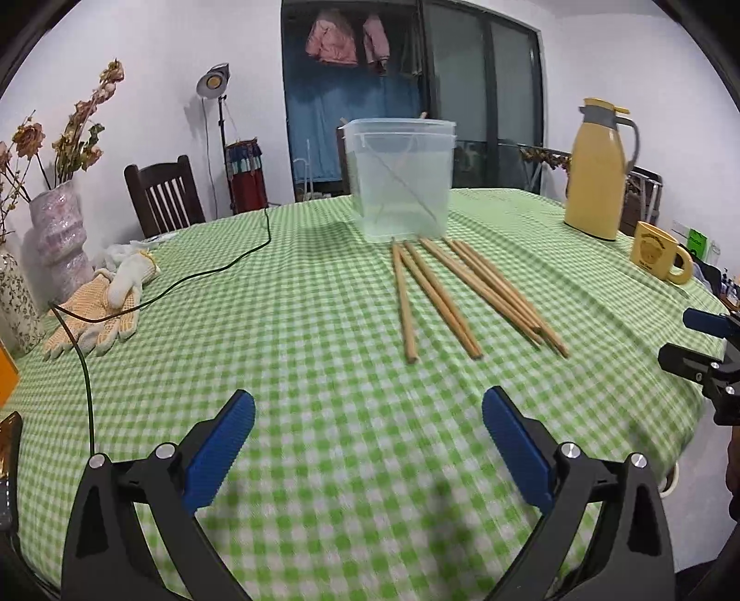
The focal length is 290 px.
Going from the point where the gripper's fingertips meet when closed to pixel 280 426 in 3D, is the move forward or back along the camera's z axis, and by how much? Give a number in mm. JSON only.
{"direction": "forward", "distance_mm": 24}

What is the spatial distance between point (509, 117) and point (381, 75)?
1489mm

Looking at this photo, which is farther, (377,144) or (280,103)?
(280,103)

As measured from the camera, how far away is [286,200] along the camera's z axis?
1.857 meters

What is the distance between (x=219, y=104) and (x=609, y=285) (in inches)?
78.25

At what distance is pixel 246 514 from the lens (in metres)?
0.106

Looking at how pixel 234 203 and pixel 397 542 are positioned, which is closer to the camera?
pixel 397 542

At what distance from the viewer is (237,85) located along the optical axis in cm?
123.5

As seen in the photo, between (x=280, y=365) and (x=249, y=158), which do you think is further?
(x=249, y=158)

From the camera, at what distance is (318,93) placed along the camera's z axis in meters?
2.411

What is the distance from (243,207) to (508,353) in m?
1.748

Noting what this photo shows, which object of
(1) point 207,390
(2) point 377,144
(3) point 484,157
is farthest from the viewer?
(3) point 484,157

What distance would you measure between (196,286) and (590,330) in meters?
0.448

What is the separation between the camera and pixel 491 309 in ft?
0.806

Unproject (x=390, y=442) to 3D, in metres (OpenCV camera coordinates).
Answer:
(0.013, 0.072, 0.144)

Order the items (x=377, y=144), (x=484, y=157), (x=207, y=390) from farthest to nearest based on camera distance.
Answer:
(x=484, y=157) → (x=377, y=144) → (x=207, y=390)

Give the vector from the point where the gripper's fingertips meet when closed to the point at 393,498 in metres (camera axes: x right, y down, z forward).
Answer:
(0.013, 0.056, -0.015)

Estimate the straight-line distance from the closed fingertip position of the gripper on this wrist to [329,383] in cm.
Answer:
5.9

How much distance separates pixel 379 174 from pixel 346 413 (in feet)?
0.999

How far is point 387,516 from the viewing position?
108mm

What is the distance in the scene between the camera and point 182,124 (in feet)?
3.594

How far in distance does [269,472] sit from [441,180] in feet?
1.292

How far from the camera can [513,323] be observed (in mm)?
225

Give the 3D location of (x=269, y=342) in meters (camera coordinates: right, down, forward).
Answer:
(-0.079, 0.025, 0.222)

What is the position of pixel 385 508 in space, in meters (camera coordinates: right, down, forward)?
(0.009, 0.094, 0.112)

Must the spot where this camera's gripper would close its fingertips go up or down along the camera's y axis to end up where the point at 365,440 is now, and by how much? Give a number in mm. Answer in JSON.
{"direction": "down", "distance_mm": 37}

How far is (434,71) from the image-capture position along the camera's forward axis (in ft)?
5.187
